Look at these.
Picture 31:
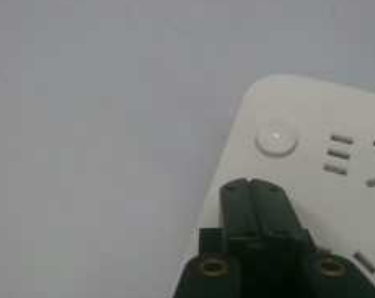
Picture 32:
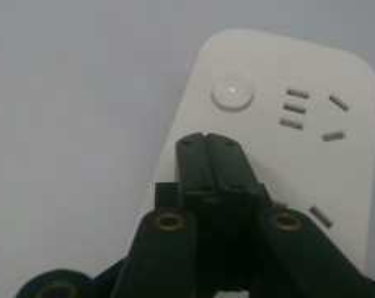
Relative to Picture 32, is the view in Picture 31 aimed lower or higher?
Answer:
higher
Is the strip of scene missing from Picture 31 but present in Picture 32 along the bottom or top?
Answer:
bottom
